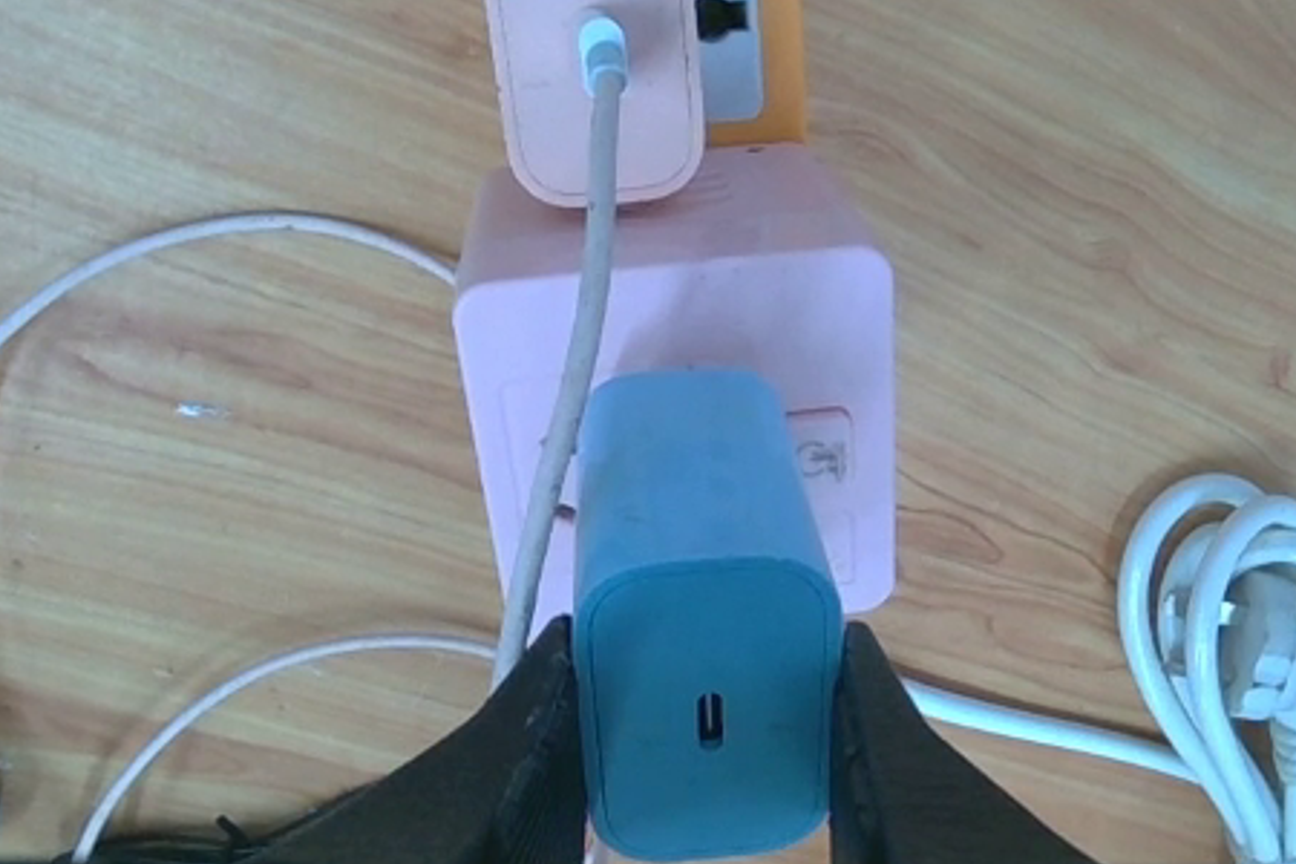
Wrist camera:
### The blue plug less wide than 0.5 in? Format: JSON
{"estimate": false}

### Can u tell how long the blue plug is
Use inches. Format: JSON
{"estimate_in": 2.4}

### How far off is the pink socket block seen at column 750, row 277 from whoever took this picture (inches)? Format: JSON
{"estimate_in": 6.5}

